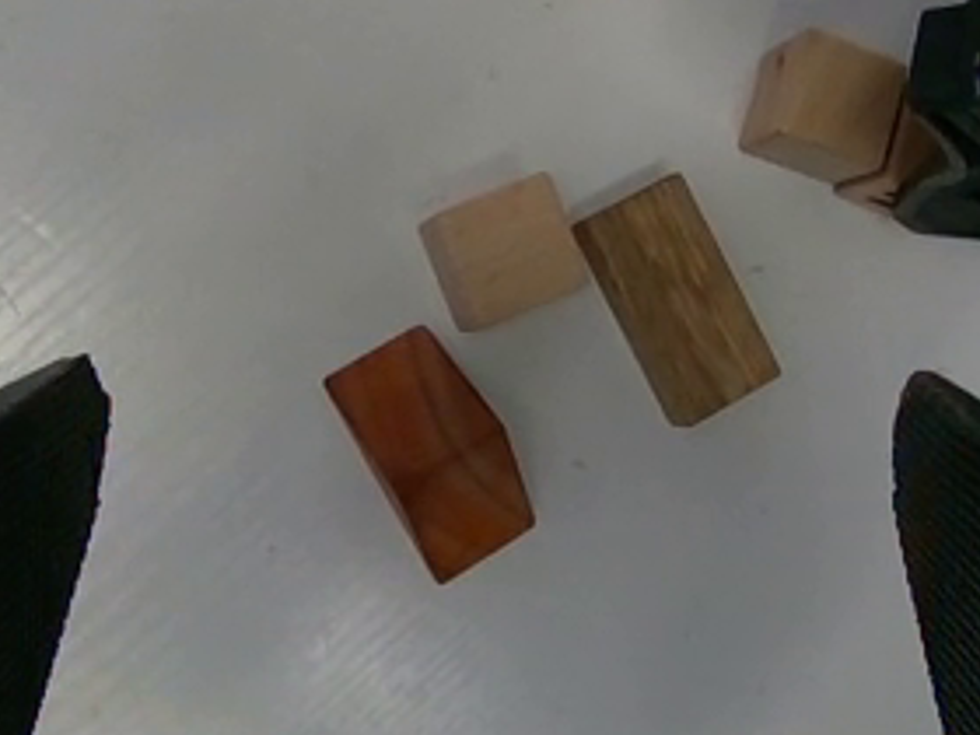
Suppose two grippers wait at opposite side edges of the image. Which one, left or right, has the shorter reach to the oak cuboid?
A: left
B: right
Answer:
B
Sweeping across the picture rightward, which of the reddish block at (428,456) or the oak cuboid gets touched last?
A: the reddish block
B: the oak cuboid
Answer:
B
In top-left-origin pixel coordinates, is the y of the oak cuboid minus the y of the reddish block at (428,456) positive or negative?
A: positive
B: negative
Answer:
B
